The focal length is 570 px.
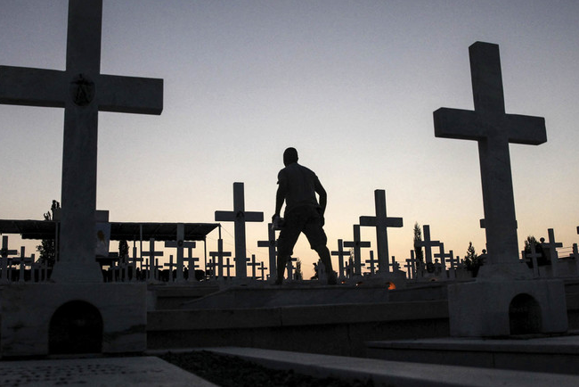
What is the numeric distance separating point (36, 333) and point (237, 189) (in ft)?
41.7

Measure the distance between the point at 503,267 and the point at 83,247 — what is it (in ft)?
14.9

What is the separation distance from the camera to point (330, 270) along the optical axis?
10229mm

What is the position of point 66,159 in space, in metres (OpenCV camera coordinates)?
(-2.30, -0.35, 5.85)

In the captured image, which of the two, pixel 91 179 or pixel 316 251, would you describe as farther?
pixel 316 251

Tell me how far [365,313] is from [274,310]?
1.14m

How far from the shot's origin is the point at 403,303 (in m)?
7.03

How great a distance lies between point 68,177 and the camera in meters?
5.79

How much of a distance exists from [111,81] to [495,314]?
4852 mm

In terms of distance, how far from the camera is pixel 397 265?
24.9 meters

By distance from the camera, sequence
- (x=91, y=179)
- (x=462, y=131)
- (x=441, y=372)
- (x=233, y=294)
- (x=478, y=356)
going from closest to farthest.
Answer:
(x=441, y=372) < (x=478, y=356) < (x=91, y=179) < (x=462, y=131) < (x=233, y=294)

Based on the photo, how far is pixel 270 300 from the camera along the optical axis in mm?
9587

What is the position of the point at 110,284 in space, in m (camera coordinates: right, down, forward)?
(-1.70, 0.86, 5.37)

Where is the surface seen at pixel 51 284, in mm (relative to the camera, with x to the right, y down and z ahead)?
(-2178, 828, 5166)

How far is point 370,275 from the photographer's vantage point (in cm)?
2395

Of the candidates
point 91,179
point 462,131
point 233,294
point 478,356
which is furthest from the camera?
point 233,294

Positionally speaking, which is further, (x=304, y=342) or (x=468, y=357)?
(x=304, y=342)

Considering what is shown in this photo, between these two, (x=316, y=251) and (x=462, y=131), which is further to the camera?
(x=316, y=251)

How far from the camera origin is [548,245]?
718 inches

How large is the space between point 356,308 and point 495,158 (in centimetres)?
253

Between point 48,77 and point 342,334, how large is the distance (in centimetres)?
432

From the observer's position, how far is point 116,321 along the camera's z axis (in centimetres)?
518

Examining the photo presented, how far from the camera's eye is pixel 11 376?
343cm
